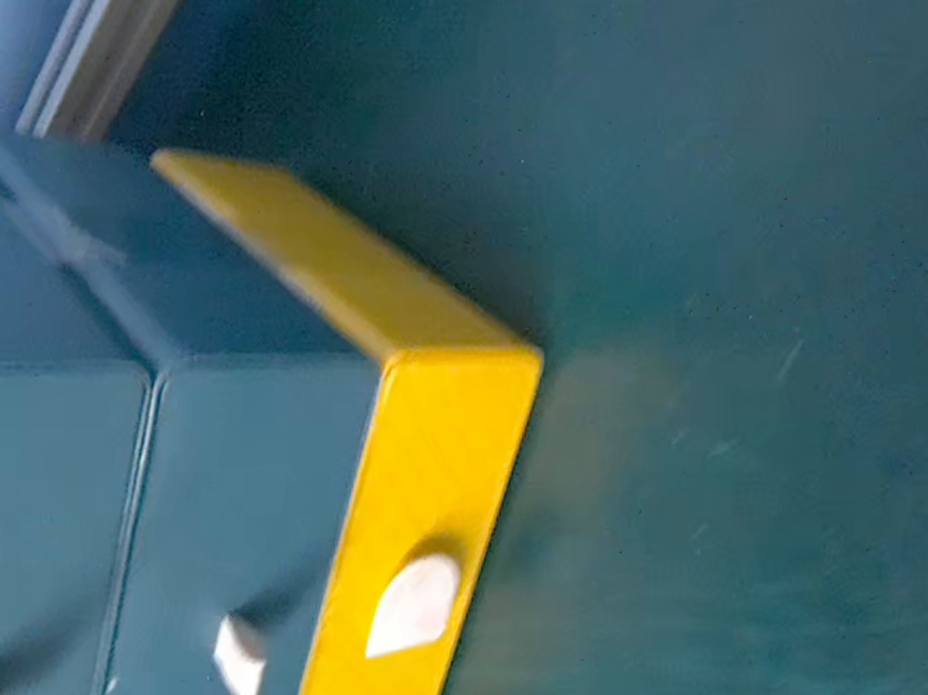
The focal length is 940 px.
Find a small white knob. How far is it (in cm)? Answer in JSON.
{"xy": [413, 615], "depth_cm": 35.0}
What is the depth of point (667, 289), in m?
0.308
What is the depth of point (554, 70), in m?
0.339
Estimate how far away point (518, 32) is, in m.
0.351
